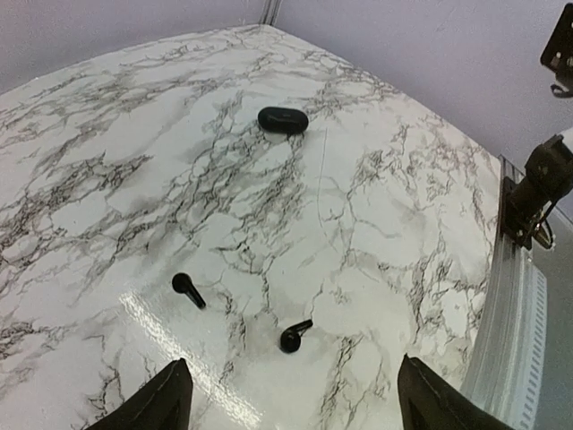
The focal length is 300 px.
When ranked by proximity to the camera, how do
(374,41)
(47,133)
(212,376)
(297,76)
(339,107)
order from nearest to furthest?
1. (212,376)
2. (47,133)
3. (339,107)
4. (297,76)
5. (374,41)

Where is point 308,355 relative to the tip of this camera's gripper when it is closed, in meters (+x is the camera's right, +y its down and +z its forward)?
(0.011, 0.047, 0.119)

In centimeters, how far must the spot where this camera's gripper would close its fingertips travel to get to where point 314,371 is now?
12.6

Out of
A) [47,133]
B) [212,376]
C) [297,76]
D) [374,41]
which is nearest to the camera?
[212,376]

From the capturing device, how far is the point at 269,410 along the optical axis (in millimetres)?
179

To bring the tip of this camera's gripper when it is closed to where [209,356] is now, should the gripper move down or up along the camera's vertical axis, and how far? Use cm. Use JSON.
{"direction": "down", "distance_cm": 4.1}

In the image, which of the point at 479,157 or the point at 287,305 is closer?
the point at 287,305

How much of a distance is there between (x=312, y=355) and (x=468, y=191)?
37.3 cm

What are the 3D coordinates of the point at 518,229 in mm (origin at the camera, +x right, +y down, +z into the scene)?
(366, 14, 395)

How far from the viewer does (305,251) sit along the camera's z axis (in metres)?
0.27

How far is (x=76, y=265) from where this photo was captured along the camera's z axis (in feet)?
0.66

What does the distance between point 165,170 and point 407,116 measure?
0.46 meters

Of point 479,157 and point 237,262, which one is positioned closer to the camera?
point 237,262

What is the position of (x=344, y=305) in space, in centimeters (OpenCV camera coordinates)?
(4.4, 7.1, 24.6)

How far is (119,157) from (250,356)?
0.24m

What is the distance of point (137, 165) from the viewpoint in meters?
0.28

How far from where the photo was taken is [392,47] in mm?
619

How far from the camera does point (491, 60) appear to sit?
1.640 ft

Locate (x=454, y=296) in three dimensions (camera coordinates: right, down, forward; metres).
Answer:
(0.172, 0.080, 0.283)

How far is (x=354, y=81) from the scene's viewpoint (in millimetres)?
567

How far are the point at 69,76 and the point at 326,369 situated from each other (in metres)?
0.54

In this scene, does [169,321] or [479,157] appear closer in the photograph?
[169,321]

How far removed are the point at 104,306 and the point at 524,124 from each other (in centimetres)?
80.0

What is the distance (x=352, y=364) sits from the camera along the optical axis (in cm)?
21.5

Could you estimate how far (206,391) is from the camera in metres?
0.18

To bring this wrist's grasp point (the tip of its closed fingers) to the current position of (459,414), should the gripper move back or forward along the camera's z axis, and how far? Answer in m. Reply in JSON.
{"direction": "back", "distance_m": 0.037}

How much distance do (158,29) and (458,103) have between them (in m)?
0.69
